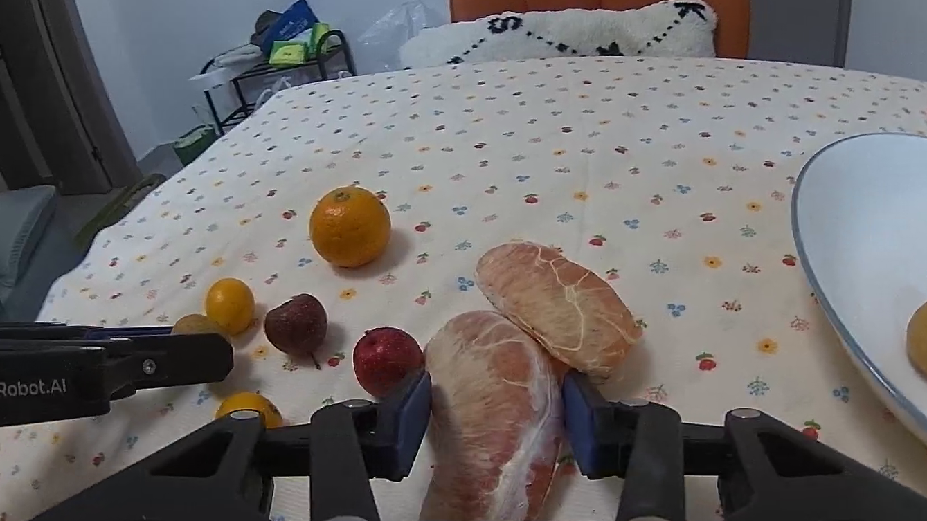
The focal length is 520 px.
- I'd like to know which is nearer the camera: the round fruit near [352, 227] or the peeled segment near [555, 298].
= peeled segment
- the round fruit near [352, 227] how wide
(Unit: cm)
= 3.8
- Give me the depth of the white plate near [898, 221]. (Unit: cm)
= 19.6
